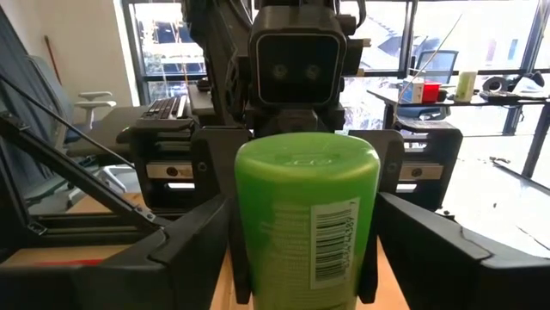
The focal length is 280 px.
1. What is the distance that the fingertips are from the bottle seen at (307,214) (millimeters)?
42 mm
